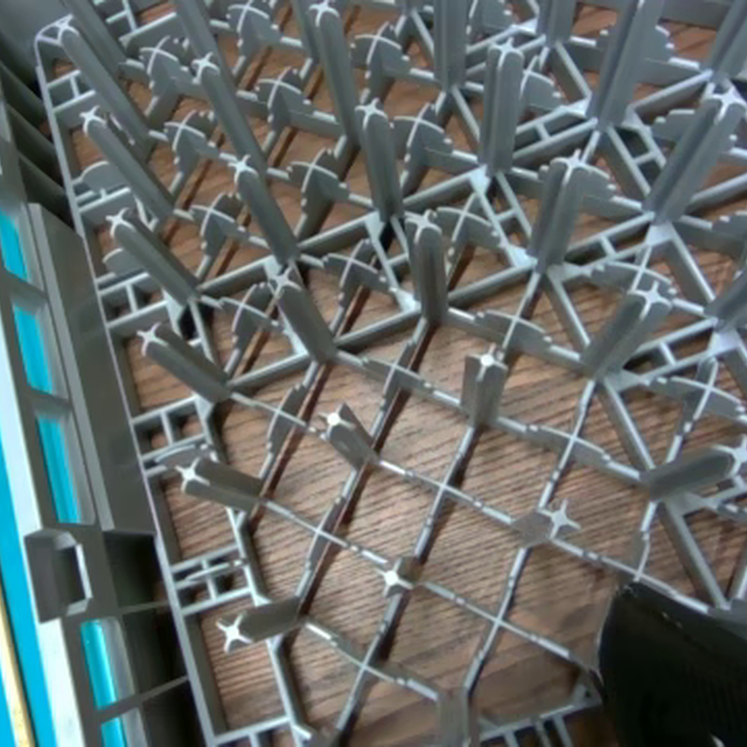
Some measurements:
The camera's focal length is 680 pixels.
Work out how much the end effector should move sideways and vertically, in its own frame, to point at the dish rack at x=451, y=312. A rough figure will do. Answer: To line the gripper up with the dish rack at x=451, y=312 in its own frame, it should move 74 millimeters right and 29 millimeters down.
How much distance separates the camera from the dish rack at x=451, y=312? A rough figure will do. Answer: The distance from the camera to the dish rack at x=451, y=312 comes out to 297 millimeters.
